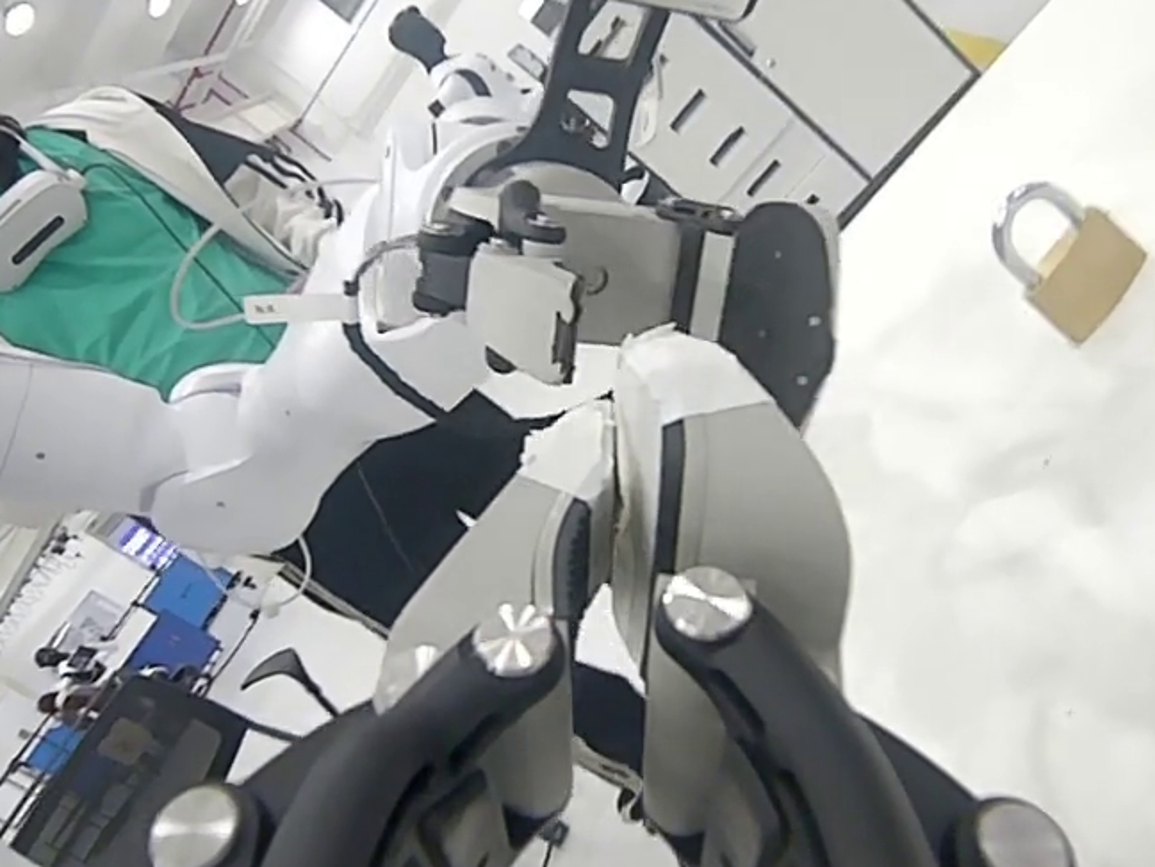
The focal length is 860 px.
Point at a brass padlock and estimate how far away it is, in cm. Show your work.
Location: (1077, 286)
Edges: (1025, 290), (1103, 212)
Span in the image = √((1103 − 1025)² + (290 − 212)²) = 110 px
Actual span ≈ 4.2 cm
Depth = focal length × actual span / span in the image = 860 × 4.2 / 110 = 32.8 cm
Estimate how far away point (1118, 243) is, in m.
0.34
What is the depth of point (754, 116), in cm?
224.3
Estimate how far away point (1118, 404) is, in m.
0.31
